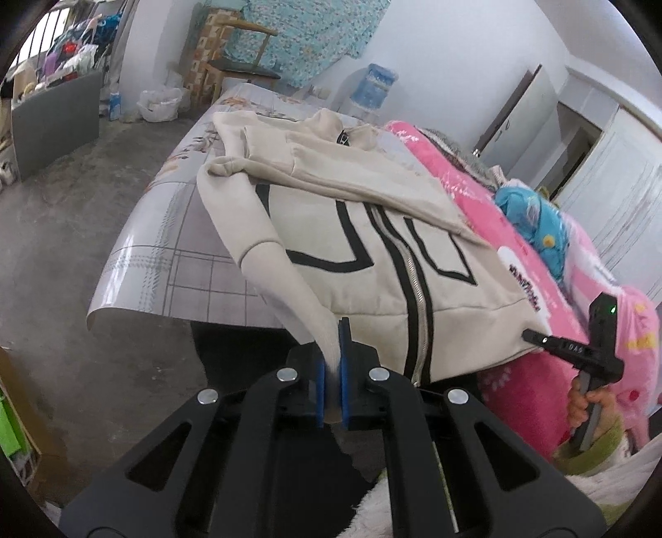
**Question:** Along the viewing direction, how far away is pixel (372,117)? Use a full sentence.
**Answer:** The z-distance from the camera to pixel (372,117) is 184.1 cm.

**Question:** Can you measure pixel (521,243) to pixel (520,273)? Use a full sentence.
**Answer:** Measured in 3D, the distance from pixel (521,243) to pixel (520,273) is 27.9 cm.

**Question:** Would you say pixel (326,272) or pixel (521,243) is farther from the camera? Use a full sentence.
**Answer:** Looking at pixel (326,272) and pixel (521,243), the one further back is pixel (521,243).

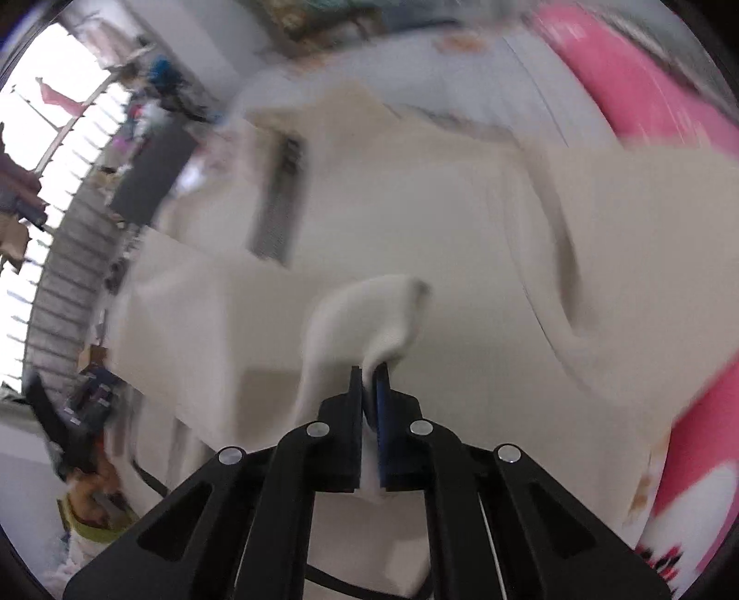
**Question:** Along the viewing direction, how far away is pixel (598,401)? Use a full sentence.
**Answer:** The z-distance from the camera to pixel (598,401) is 9.8 cm.

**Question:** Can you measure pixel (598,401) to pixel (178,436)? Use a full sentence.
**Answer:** Measured in 3D, the distance from pixel (598,401) to pixel (178,436) is 30.4 cm.

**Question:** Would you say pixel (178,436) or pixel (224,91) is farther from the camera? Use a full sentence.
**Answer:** Looking at pixel (178,436) and pixel (224,91), the one further back is pixel (224,91).

